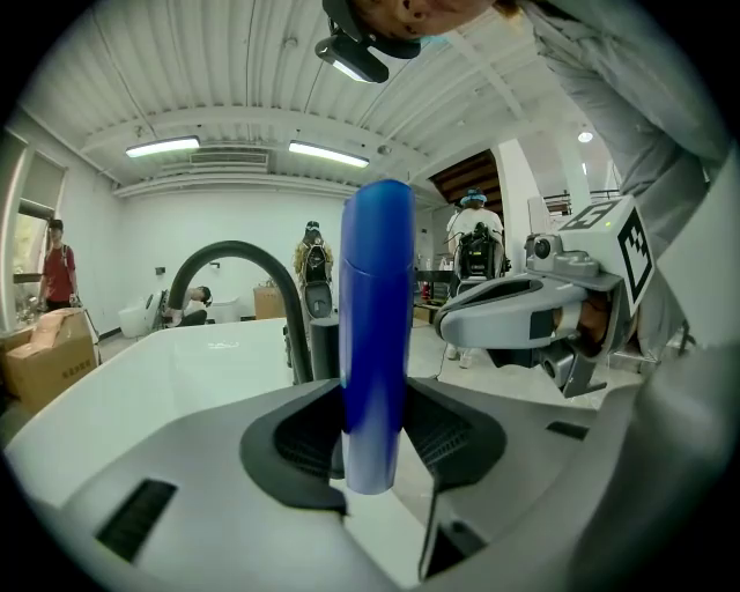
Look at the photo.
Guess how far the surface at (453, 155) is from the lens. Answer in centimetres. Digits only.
202.3
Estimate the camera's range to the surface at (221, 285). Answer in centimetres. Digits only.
254.2
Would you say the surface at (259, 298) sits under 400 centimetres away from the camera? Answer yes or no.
Yes
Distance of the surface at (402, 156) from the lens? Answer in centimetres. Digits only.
225.9
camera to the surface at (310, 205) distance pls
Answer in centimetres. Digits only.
315.0
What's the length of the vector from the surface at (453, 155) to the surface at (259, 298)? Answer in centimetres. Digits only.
353.2
